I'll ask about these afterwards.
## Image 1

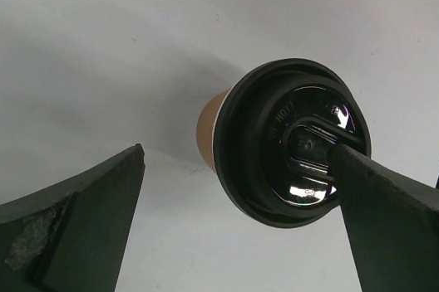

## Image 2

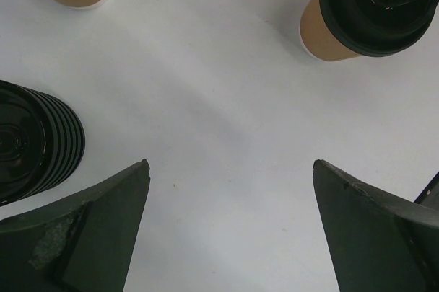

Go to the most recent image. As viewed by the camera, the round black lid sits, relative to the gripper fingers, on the left.
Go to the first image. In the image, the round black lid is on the right.
